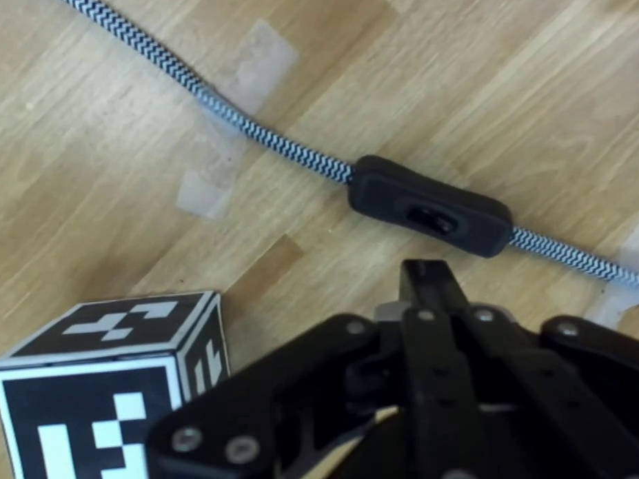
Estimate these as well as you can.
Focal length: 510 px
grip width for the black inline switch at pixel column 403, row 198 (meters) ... 0.019
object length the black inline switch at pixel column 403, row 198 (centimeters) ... 5.7
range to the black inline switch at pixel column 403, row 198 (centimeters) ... 17.0
